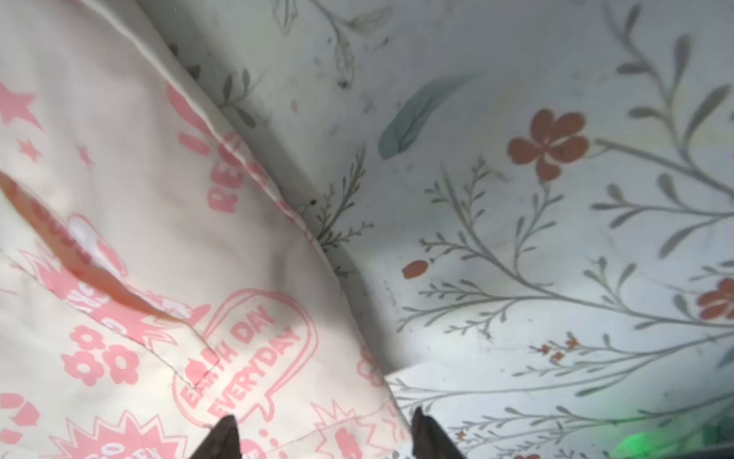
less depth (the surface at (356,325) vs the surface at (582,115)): the surface at (582,115)
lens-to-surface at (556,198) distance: 10.5 cm
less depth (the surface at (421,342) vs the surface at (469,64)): the surface at (469,64)
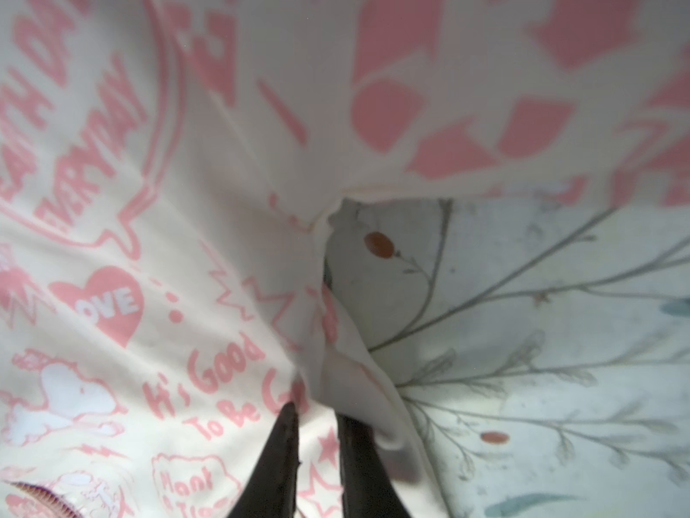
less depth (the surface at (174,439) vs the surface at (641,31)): the surface at (641,31)
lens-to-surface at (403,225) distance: 6.9 cm
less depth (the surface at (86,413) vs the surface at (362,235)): the surface at (362,235)
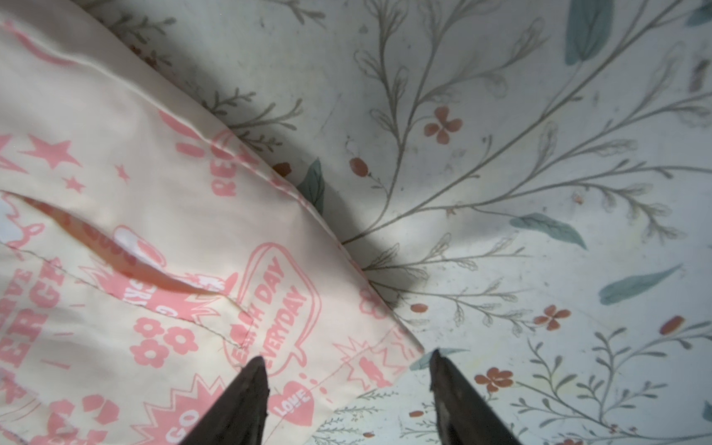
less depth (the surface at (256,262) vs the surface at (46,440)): the surface at (256,262)
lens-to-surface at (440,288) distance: 13.1 cm
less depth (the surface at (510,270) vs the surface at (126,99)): the surface at (126,99)
